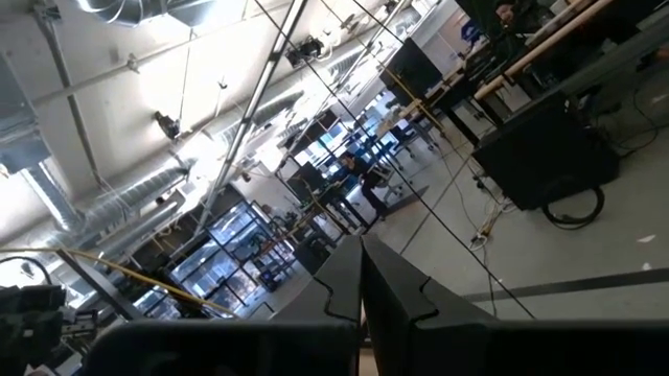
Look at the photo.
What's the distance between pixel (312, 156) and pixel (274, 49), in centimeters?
around 168.0cm

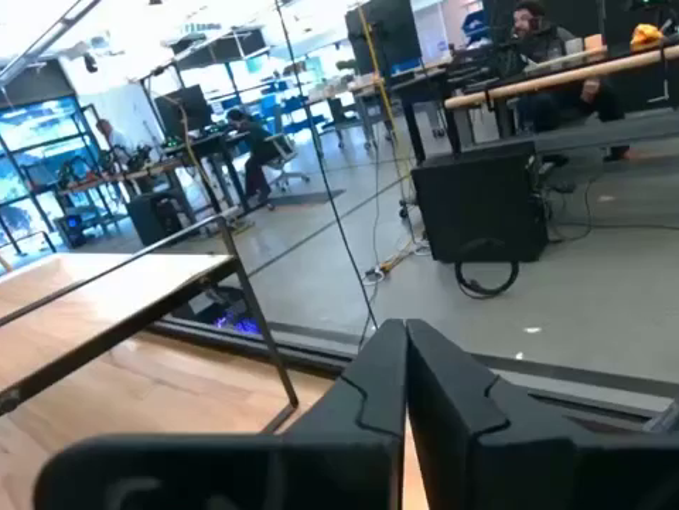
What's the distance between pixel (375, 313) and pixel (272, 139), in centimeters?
around 264.4cm

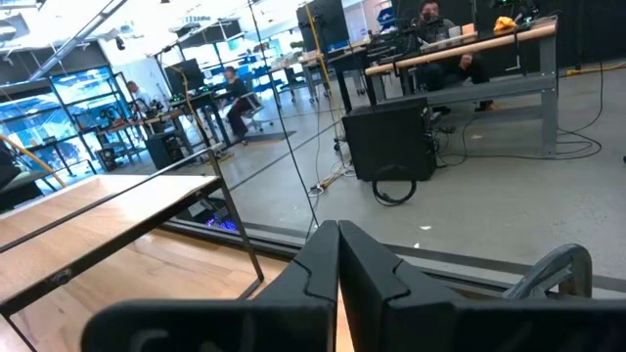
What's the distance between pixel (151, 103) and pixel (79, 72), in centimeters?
around 103.3cm

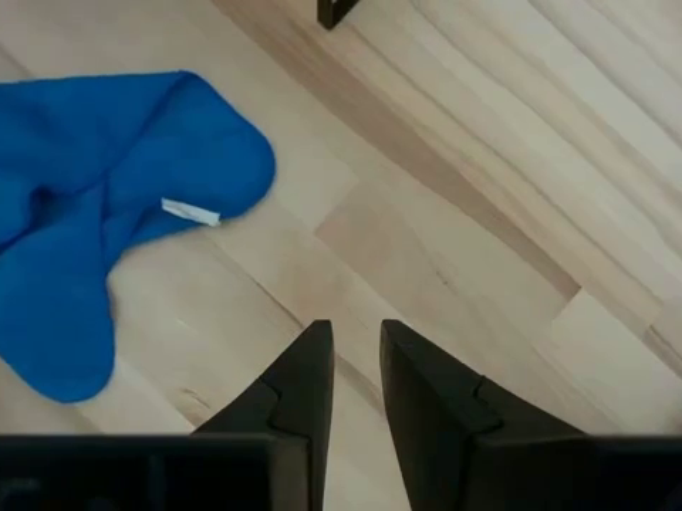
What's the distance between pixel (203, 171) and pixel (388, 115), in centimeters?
around 12.3cm

